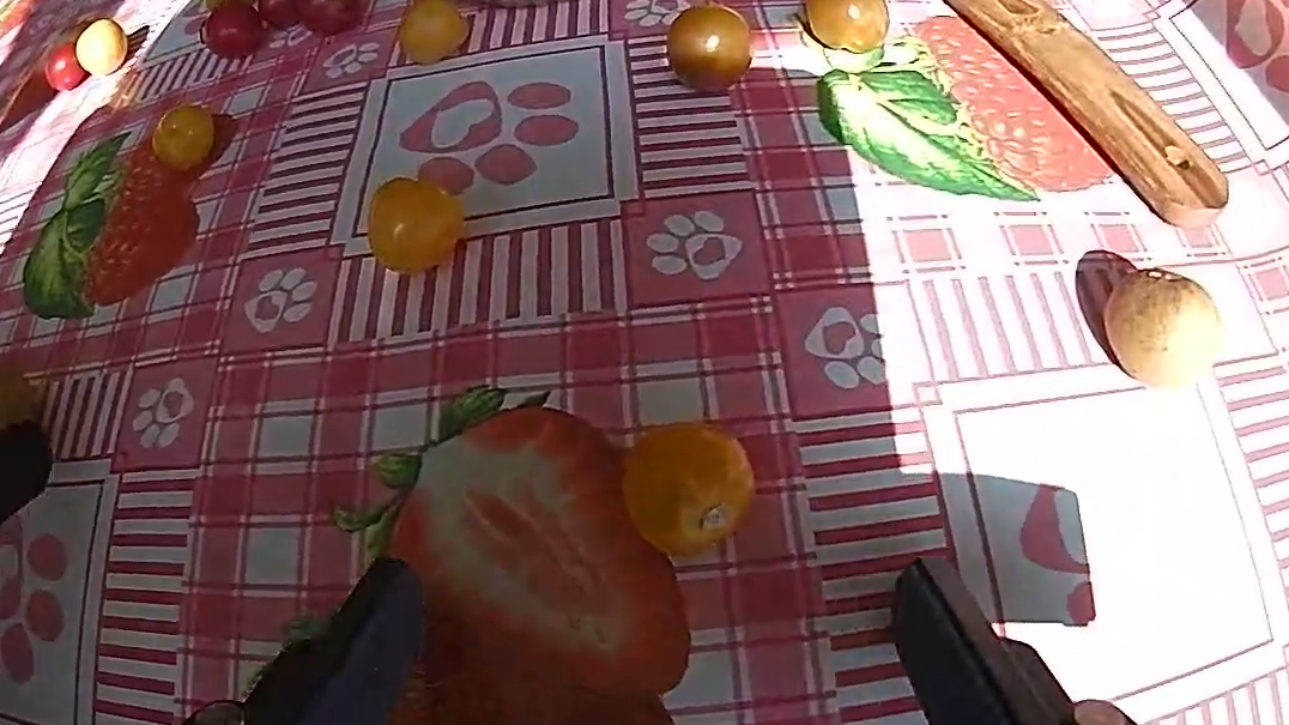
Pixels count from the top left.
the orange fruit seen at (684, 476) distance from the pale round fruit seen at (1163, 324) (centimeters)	9.7
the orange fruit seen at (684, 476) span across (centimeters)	2.1
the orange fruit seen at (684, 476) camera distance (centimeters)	11.5
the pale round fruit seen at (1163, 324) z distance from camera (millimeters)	118
